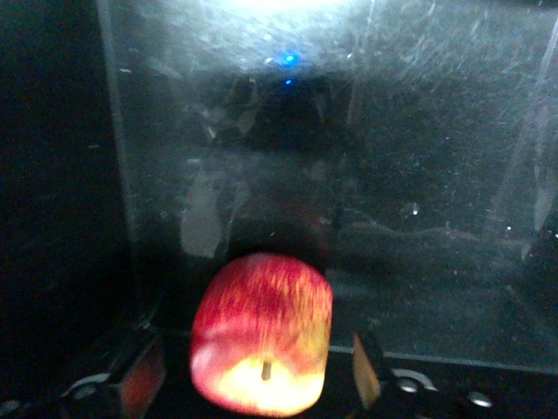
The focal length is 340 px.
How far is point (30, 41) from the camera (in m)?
0.115
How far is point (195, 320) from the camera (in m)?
0.161
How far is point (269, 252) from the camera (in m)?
0.191
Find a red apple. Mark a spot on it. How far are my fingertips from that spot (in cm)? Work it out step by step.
Where the fingertips would meet: pixel (260, 341), depth ≈ 16.4 cm
Red apple: pixel (261, 344), depth ≈ 14.5 cm
Forward = object depth − fingertip depth = 14.5 − 16.4 = -1.9 cm
Right of the fingertips ≈ 0.2 cm
Down from the fingertips ≈ -0.6 cm
Distance = √(forward² + right² + down²) = √((-1.9)² + 0.2² + (-0.6)²) = 2.0 cm
